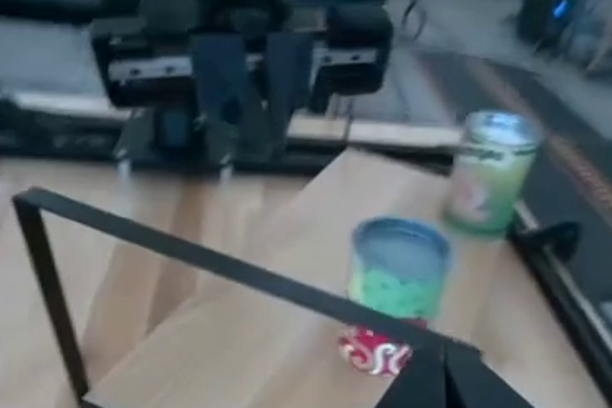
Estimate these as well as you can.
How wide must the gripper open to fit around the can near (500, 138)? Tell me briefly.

From the image, the width of the can near (500, 138) is estimated at 0.067 m.

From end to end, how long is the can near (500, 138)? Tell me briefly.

The estimated length of the can near (500, 138) is 0.118 m.

